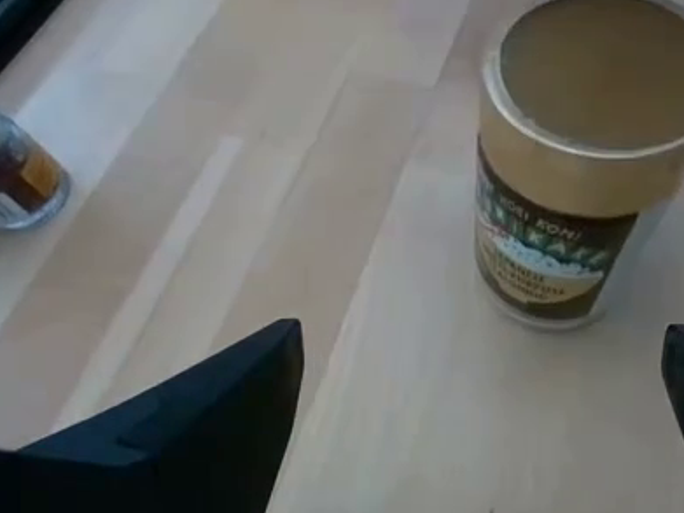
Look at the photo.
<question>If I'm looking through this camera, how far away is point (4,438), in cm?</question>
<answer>24</answer>
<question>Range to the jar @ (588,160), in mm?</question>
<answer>116</answer>
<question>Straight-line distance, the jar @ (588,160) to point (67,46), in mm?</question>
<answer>323</answer>
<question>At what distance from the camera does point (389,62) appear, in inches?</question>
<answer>12</answer>
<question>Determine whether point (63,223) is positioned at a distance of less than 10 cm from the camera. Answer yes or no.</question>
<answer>no</answer>
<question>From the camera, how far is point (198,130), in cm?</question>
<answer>29</answer>
